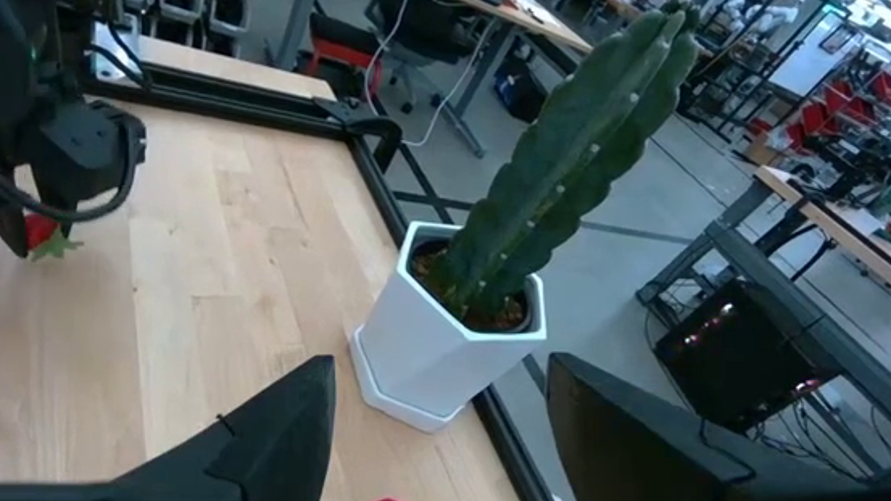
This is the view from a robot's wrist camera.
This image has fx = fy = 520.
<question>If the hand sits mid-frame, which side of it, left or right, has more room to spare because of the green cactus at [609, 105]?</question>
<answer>Left.</answer>
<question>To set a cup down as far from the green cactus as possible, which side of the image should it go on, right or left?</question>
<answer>Left.</answer>
